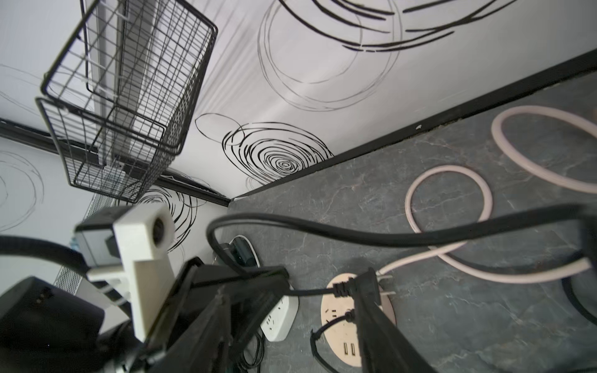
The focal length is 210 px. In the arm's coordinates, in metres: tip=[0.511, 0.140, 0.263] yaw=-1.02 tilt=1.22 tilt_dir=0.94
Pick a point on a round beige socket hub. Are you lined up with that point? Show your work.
Round beige socket hub: at (340, 334)
Going straight down, the gripper lands at: (452, 324)
Offset right in the picture ≈ -0.140 m
Offset up in the picture ≈ -0.010 m
Picture right, in the arm's axes = (cos(yaw), sin(yaw)) = (cos(-1.02), sin(-1.02)) = (0.523, -0.852)
Picture up, in the arm's axes = (-sin(yaw), cos(yaw)) = (0.852, 0.523)
Move = offset right * picture right + offset up * picture up = -0.140 * (0.523, -0.852) + (-0.010) * (0.852, 0.523) = (-0.082, 0.114) m
Goal = tip + move = (0.511, 0.140) + (-0.082, 0.114) = (0.429, 0.254) m
Distance to move = sqrt((-0.082)^2 + 0.114^2) = 0.140 m
Lined up (within 0.02 m)? 0.140 >= 0.02, so no
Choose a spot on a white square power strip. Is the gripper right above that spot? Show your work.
White square power strip: at (276, 324)
Going straight down, the gripper lands at: (452, 324)
Offset right in the picture ≈ -0.290 m
Offset up in the picture ≈ 0.006 m
Picture right, in the arm's axes = (cos(yaw), sin(yaw)) = (cos(-1.02), sin(-1.02)) = (0.523, -0.852)
Picture up, in the arm's axes = (-sin(yaw), cos(yaw)) = (0.852, 0.523)
Move = offset right * picture right + offset up * picture up = -0.290 * (0.523, -0.852) + 0.006 * (0.852, 0.523) = (-0.147, 0.250) m
Goal = tip + move = (0.511, 0.140) + (-0.147, 0.250) = (0.364, 0.390) m
Distance to move = sqrt((-0.147)^2 + 0.250^2) = 0.290 m
Lined up (within 0.02 m)? 0.290 >= 0.02, so no
